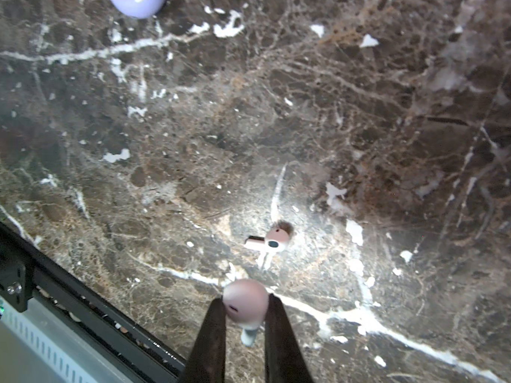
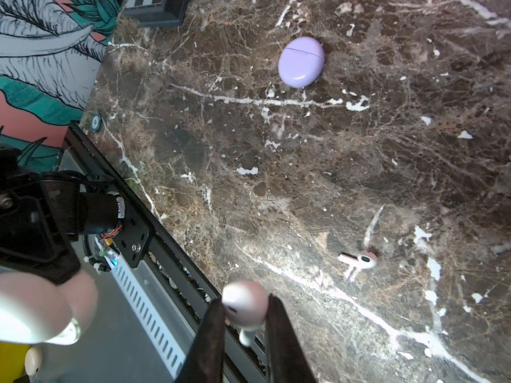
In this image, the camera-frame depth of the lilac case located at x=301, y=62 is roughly 261 mm.
